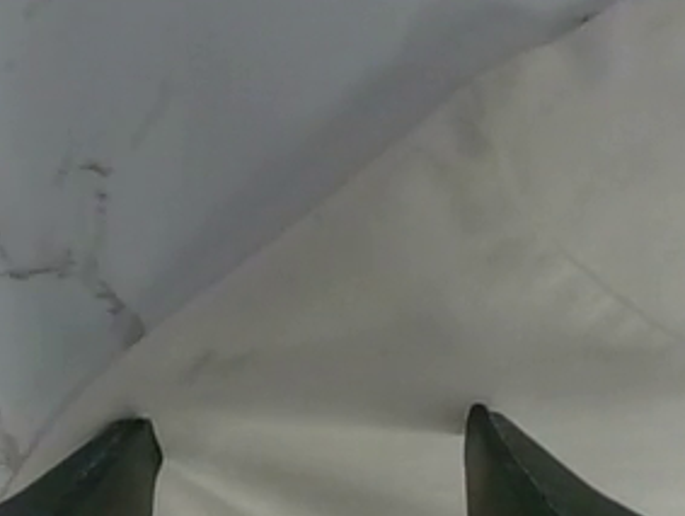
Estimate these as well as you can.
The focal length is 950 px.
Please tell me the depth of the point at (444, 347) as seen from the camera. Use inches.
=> 6.0
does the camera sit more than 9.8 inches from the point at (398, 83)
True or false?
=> False.
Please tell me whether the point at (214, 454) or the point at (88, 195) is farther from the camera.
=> point at (214, 454)
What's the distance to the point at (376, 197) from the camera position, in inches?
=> 5.5
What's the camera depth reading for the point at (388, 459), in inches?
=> 6.3
